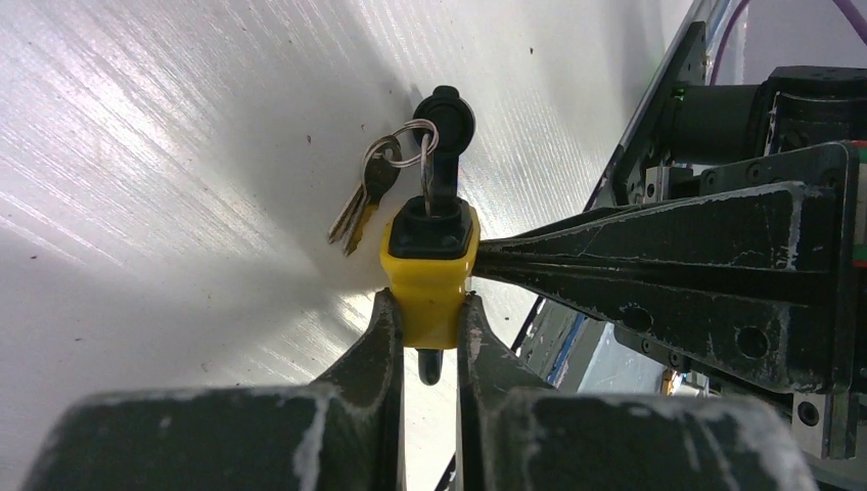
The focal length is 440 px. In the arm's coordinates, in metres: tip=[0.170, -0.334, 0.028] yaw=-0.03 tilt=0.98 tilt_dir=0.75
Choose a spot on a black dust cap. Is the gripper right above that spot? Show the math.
Black dust cap: at (447, 110)
Going straight down, the gripper lands at: (384, 284)
Offset right in the picture ≈ 0.017 m
Offset up in the picture ≈ 0.063 m
Picture right, in the arm's axes = (cos(yaw), sin(yaw)) = (cos(-0.03), sin(-0.03)) = (1.000, -0.030)
Picture up, in the arm's axes = (-sin(yaw), cos(yaw)) = (0.030, 1.000)
Move = offset right × picture right + offset up × picture up = 0.017 × (1.000, -0.030) + 0.063 × (0.030, 1.000) = (0.019, 0.062) m
Target = tip + move = (0.170, -0.334) + (0.019, 0.062) = (0.189, -0.272) m
Length of the move = √(0.019² + 0.062²) = 0.065 m
Lined up (within 0.02 m)? 0.065 ≥ 0.02, so no
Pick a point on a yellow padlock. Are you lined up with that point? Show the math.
Yellow padlock: at (429, 269)
Going straight down, the gripper lands at: (384, 284)
Offset right in the picture ≈ -0.013 m, ignoring height (the point only appears right of the landing spot because of the viewpoint)
Offset up in the picture ≈ 0.018 m
Picture right, in the arm's axes = (cos(yaw), sin(yaw)) = (cos(-0.03), sin(-0.03)) = (1.000, -0.030)
Picture up, in the arm's axes = (-sin(yaw), cos(yaw)) = (0.030, 1.000)
Move = offset right × picture right + offset up × picture up = -0.013 × (1.000, -0.030) + 0.018 × (0.030, 1.000) = (-0.012, 0.018) m
Target = tip + move = (0.170, -0.334) + (-0.012, 0.018) = (0.158, -0.316) m
Length of the move = √((-0.012)² + 0.018²) = 0.022 m
Lined up (within 0.02 m)? 0.022 ≥ 0.02, so no
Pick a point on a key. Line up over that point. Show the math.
Key: at (426, 194)
Going straight down, the gripper lands at: (384, 284)
Offset right in the picture ≈ -0.002 m
Offset up in the picture ≈ 0.037 m
Picture right, in the arm's axes = (cos(yaw), sin(yaw)) = (cos(-0.03), sin(-0.03)) = (1.000, -0.030)
Picture up, in the arm's axes = (-sin(yaw), cos(yaw)) = (0.030, 1.000)
Move = offset right × picture right + offset up × picture up = -0.002 × (1.000, -0.030) + 0.037 × (0.030, 1.000) = (-0.001, 0.037) m
Target = tip + move = (0.170, -0.334) + (-0.001, 0.037) = (0.169, -0.297) m
Length of the move = √((-0.001)² + 0.037²) = 0.037 m
Lined up before moving (within 0.02 m)? 0.037 ≥ 0.02, so no
